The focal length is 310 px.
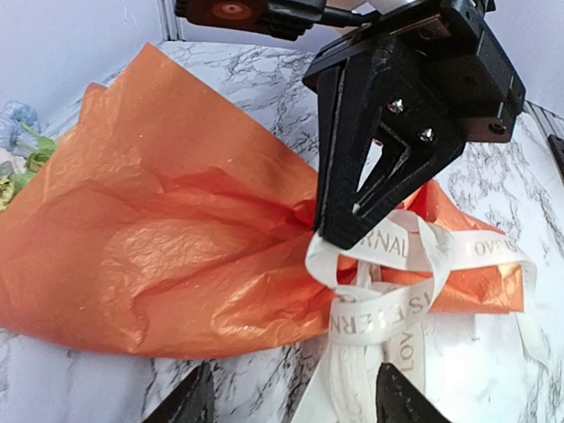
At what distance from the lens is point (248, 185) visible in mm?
198

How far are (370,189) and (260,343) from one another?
3.79 inches

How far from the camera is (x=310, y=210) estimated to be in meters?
0.200

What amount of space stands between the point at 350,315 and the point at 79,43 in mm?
551

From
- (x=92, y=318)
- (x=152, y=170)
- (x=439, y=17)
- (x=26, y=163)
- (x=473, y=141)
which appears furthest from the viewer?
(x=26, y=163)

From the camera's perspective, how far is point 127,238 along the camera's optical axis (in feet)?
0.578

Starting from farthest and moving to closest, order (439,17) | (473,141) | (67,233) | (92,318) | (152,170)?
(152,170)
(67,233)
(92,318)
(473,141)
(439,17)

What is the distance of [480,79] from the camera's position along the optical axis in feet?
0.310

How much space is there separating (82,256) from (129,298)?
40mm

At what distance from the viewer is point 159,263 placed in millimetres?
179

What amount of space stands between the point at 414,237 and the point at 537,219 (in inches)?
8.33

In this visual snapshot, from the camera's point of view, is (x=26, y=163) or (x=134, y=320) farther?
(x=26, y=163)

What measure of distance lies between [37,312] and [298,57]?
469mm

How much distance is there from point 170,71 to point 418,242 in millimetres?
201

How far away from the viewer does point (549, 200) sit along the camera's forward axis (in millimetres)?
261

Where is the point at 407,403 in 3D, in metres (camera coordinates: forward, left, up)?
(0.063, -0.031, -0.048)

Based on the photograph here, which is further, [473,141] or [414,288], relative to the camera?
[414,288]

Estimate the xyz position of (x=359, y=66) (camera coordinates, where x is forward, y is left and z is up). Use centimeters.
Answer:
(11.0, -3.0, 5.7)

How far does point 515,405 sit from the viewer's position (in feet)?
0.463

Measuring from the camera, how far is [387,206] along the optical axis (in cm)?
13.0

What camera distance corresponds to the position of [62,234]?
0.166 metres

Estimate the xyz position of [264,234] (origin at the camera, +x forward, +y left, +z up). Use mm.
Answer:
(211, 12, -16)

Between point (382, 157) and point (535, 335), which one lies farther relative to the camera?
point (535, 335)
